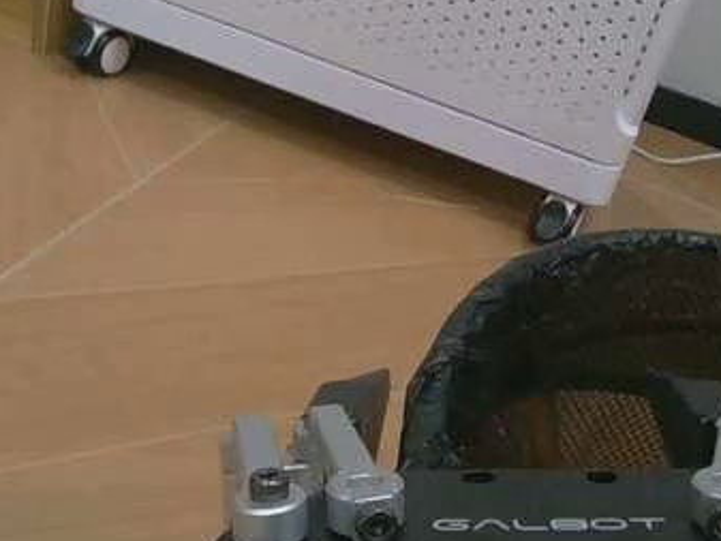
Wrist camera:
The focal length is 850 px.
Does the surface at (x=26, y=450) appear closer to the camera than the surface at (x=161, y=71) in this picture? -> yes
Which is closer: the surface at (x=493, y=125), the surface at (x=13, y=480)? -> surface at (x=13, y=480)
What's the distance to the surface at (x=330, y=178) from the camera position? Measure in inches. Number only. -> 32.3
How far does the surface at (x=140, y=283) lie from the point of view of this shot? Measure in inches. Number only. -> 24.5
